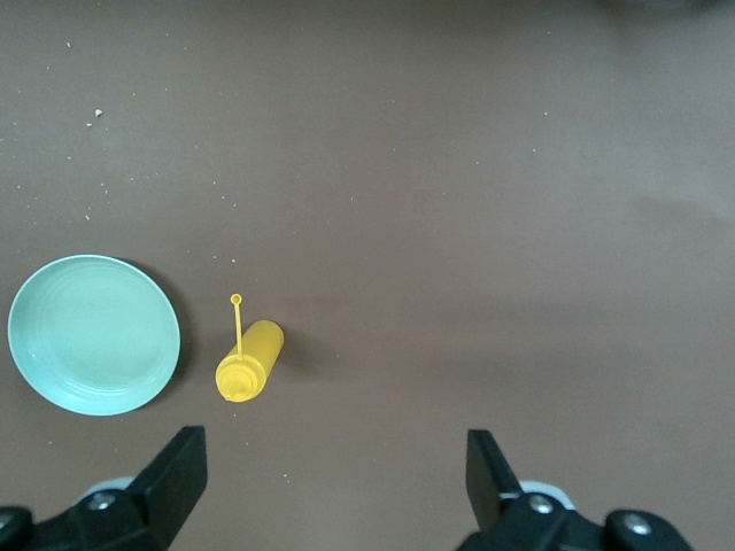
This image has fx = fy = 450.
From the camera, how far is the mint-green plate at (x=93, y=327), in cm? Number only.
=> 54.4
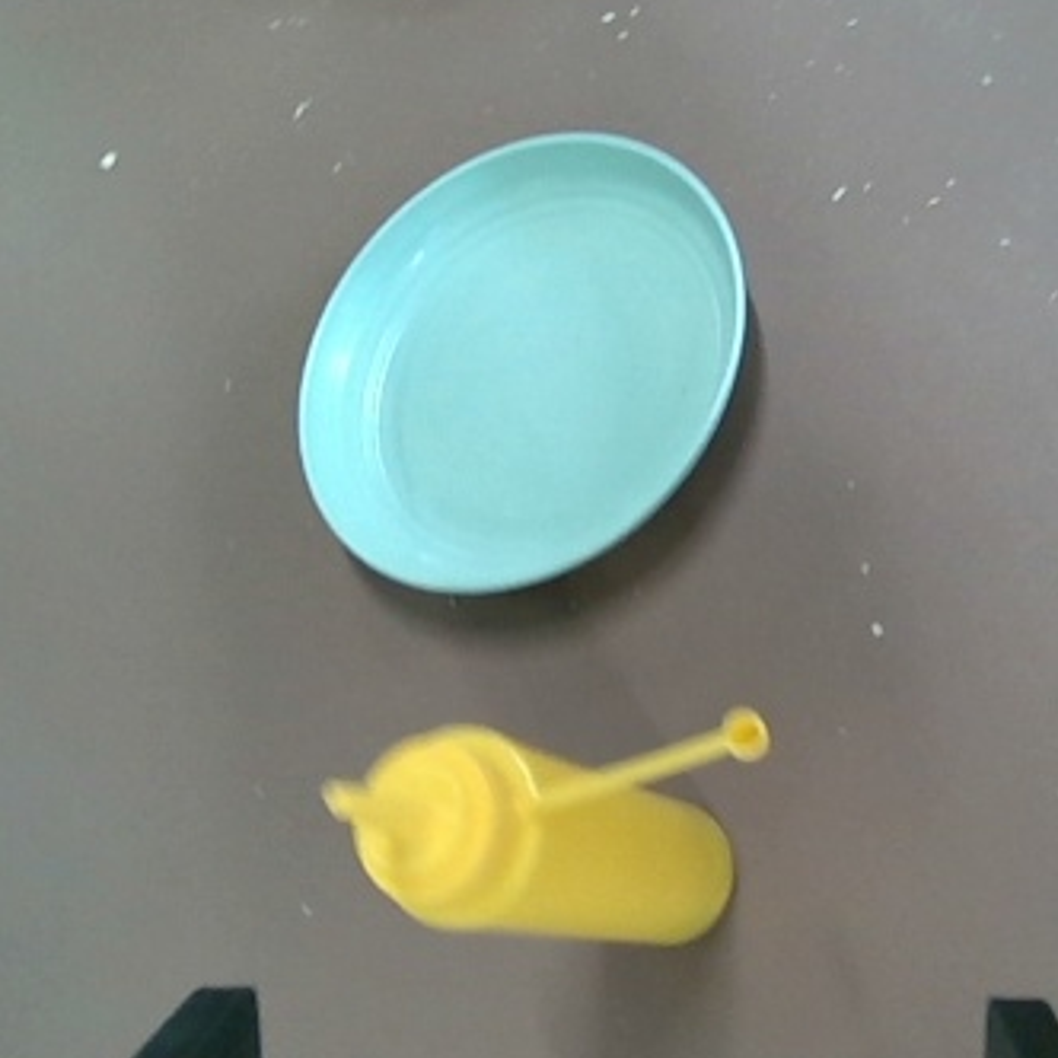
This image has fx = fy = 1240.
From the camera, how far is the yellow squeeze bottle at (x=485, y=833), in cm? Number only.
=> 28.4
